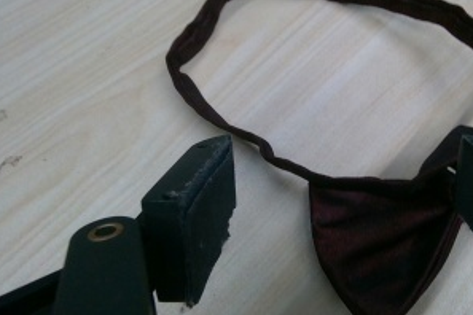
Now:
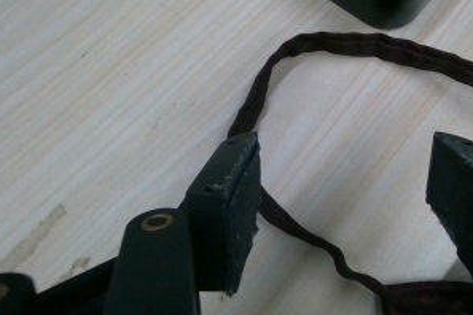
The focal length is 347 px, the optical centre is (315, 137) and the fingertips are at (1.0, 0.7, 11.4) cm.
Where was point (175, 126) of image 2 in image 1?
[128, 47]
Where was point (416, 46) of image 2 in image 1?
out of view
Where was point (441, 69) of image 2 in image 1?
[377, 1]
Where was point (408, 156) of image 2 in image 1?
[346, 76]
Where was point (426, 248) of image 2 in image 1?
[362, 150]
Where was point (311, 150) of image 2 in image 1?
[253, 69]
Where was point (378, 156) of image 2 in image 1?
[317, 75]
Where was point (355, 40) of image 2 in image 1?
out of view
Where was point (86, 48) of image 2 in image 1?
out of view
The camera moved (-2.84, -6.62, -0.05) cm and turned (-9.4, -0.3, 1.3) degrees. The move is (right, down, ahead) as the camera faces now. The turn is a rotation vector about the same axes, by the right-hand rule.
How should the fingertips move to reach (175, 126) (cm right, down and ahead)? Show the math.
In image 1: (128, 47)
Lens distortion: small
Corrected for the turn = (128, 47) rotated by (9.4, 0.3, -1.3) degrees = (117, -12)
Disparity in y = -12 - 126 = -138 px
Pixels from centre = -12 - 137 = -149 px
Depth = (focal length * move down - pixels from centre * move ahead) / disparity = (347 * (-6.62) - (-149) * (-0.05)) / (-138) = (-2297.14 - 7.45) / (-138) = -2304.59 / (-138) = 16.7 cm
Right of the camera = (x - centre x) * depth / focal length = (175 - 315) * 16.7 / 347 = -6.7 cm
Down from the camera = (y - centre y) * depth / focal length = (126 - 137) * 16.7 / 347 = -0.5 cm
From the fingertips = (right, down, depth) - fingertips = (-6.7, -0.5, 16.7) - (1.0, 0.7, 11.4) = (-7.7, -1.2, 5.3) cm
Between the fingers? no
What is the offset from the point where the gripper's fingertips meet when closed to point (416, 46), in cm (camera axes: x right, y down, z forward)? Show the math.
In image 1: out of view, so can't triangulate
Depth by eye: about 16.2 cm
Right of the camera = (x - centre x) * depth / focal length = (416 - 315) * 16.2 / 347 = 4.7 cm
Down from the camera = (y - centre y) * depth / focal length = (46 - 137) * 16.2 / 347 = -4.2 cm
From the fingertips = (right, down, depth) - fingertips = (4.7, -4.2, 16.2) - (1.0, 0.7, 11.4) = (3.7, -4.9, 4.8) cm
Between the fingers? no
